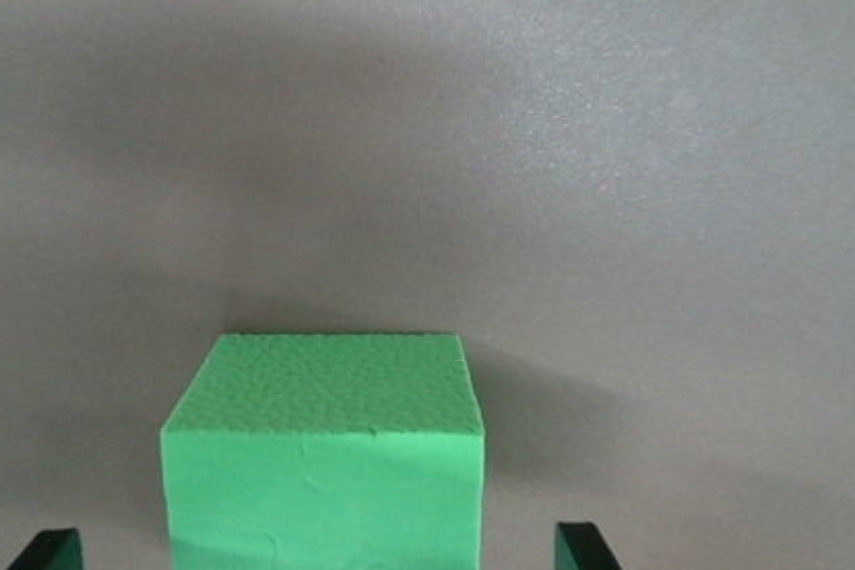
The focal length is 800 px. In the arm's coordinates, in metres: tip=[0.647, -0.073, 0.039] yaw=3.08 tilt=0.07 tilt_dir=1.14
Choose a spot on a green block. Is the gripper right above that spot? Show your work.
Green block: pixel (323, 453)
Where the gripper would land: (320, 539)
Error right in the picture ≈ 0.002 m
Error up in the picture ≈ 0.026 m
Picture right, in the arm's axes = (cos(yaw), sin(yaw)) = (cos(3.08), sin(3.08)) = (-0.998, 0.062)
Picture up, in the arm's axes = (-sin(yaw), cos(yaw)) = (-0.062, -0.998)
Move = error right · picture right + error up · picture up = 0.002 · (-0.998, 0.062) + 0.026 · (-0.062, -0.998) = (-0.004, -0.026) m
New position = tip + move = (0.647, -0.073) + (-0.004, -0.026) = (0.643, -0.099) m
Length of the move = √((-0.004)² + (-0.026)²) = 0.026 m
Lined up (within 0.02 m)? 0.026 ≥ 0.02, so no
